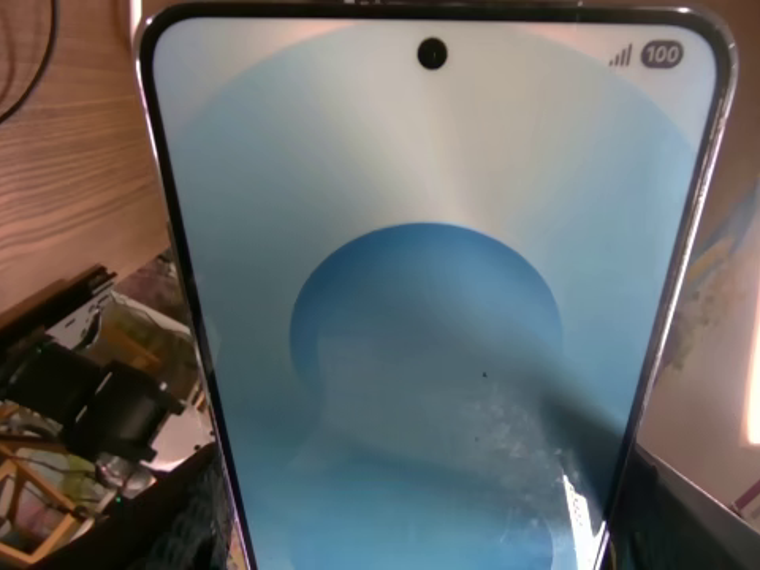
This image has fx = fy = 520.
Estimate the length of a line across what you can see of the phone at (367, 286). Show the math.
Physical size ≈ 7.3 cm
Edges: (184, 286), (676, 286)
Size in the image = 676 - 184 = 492 px
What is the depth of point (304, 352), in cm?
8.2
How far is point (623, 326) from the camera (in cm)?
7.7
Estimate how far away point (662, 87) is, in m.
0.06
